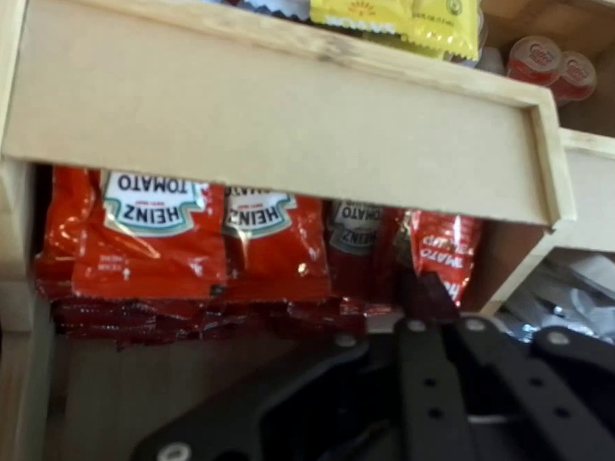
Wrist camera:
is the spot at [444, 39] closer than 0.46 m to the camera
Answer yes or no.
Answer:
Yes.
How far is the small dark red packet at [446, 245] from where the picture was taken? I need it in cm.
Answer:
16.6
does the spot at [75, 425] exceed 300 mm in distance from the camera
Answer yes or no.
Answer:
No.
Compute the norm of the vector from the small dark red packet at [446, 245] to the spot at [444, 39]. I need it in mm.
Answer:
84
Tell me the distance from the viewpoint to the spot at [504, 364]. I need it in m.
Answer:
0.101
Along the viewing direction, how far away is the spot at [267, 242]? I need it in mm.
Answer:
150
